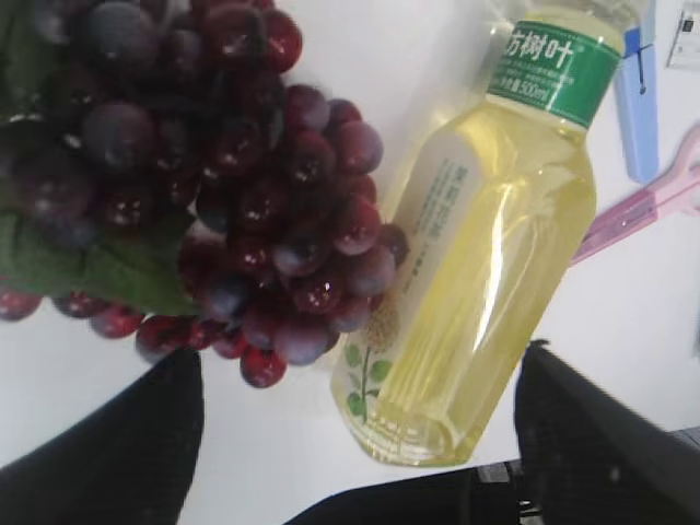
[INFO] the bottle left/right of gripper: right
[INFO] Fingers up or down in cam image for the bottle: up
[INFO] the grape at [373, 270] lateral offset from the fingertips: right 0.005 meters
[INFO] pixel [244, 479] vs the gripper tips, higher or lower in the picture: lower
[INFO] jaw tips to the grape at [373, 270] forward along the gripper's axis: 0.066 meters
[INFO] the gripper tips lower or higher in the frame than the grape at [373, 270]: lower
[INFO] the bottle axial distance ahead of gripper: 0.080 meters
